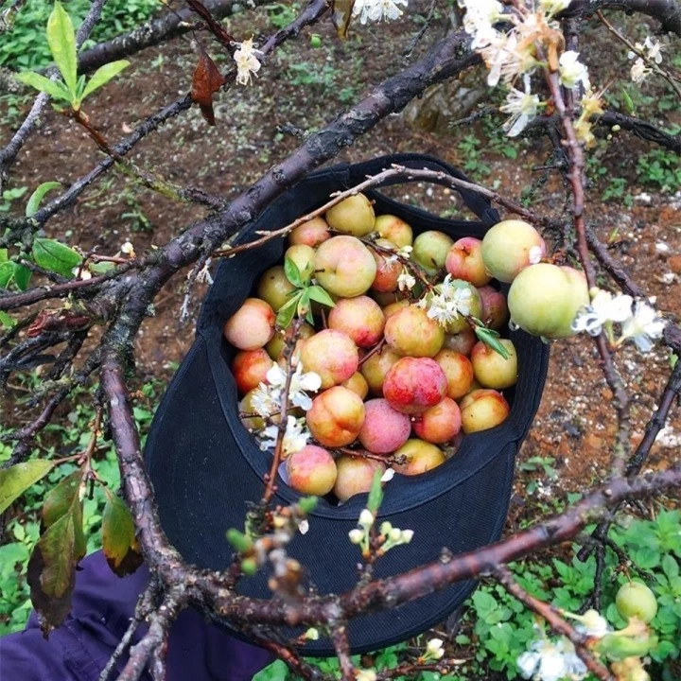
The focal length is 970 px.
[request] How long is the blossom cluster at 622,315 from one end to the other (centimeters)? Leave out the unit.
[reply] 3.4
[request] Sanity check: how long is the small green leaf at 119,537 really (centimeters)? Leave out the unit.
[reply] 4.1
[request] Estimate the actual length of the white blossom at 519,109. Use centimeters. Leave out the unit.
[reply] 2.6
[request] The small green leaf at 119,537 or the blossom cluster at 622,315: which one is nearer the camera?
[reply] blossom cluster
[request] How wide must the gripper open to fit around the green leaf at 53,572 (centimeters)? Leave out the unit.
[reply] 2.2
